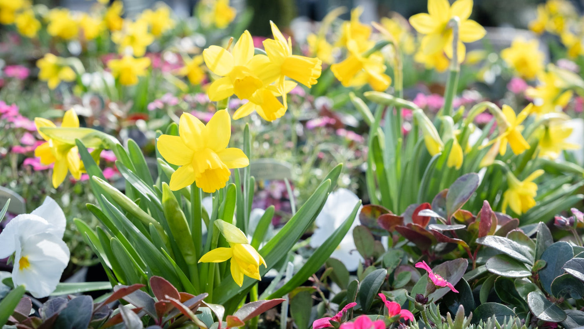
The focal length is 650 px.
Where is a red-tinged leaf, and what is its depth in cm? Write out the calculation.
Position in the image: (256, 308)
Opposite edges: (235, 315), (284, 299)
Size in the image = √((284 − 235)² + (315 − 299)²) = 52 px
Real size ≈ 2.9 cm
Depth = focal length × real size ÷ size in the image = 650 × 2.9 ÷ 52 = 36.2 cm
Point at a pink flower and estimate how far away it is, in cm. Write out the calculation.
Position in the image: (436, 277)
Opposite edges: (416, 263), (456, 292)
Size in the image = √((456 − 416)² + (292 − 263)²) = 49 px
Real size ≈ 2.7 cm
Depth = focal length × real size ÷ size in the image = 650 × 2.7 ÷ 49 = 35.8 cm
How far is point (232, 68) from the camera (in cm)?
36.6
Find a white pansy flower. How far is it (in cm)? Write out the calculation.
Position in the image: (333, 222)
Opposite edges: (334, 191), (347, 269)
Size in the image = √((347 − 334)² + (269 − 191)²) = 79 px
Real size ≈ 6.2 cm
Depth = focal length × real size ÷ size in the image = 650 × 6.2 ÷ 79 = 51.0 cm
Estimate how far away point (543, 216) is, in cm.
50.1
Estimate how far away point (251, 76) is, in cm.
36.3
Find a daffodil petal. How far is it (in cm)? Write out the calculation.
Position in the image: (218, 131)
Opposite edges: (215, 151), (222, 110)
Size in the image = √((222 − 215)² + (151 − 110)²) = 42 px
Real size ≈ 2.3 cm
Depth = focal length × real size ÷ size in the image = 650 × 2.3 ÷ 42 = 35.6 cm
